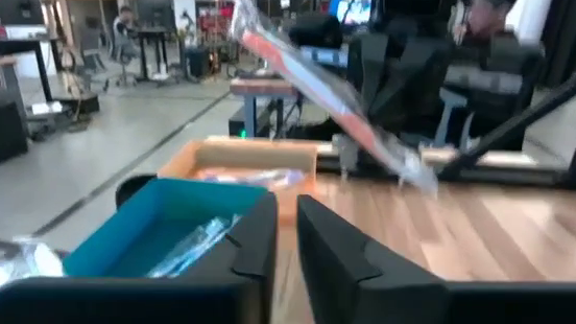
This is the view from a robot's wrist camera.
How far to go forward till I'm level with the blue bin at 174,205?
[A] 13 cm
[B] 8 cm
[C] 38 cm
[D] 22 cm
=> C
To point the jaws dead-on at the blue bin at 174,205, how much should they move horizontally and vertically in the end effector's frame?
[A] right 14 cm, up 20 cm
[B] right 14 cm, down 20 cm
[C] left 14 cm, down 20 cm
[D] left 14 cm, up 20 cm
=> C
